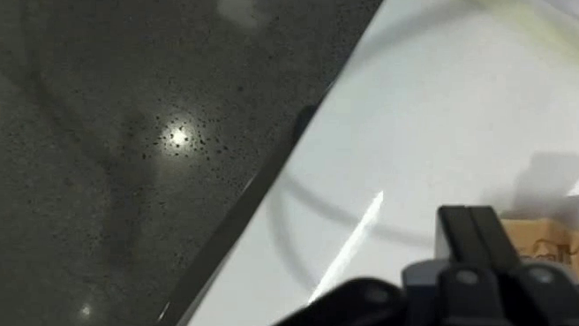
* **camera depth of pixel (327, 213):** 10.3 inches
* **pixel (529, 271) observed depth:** 4.9 inches
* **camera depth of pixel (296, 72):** 44.1 inches
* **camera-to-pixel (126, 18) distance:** 45.1 inches
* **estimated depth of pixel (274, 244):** 10.7 inches
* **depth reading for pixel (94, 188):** 50.0 inches
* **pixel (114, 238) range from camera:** 51.2 inches
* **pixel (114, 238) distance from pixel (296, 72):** 19.5 inches
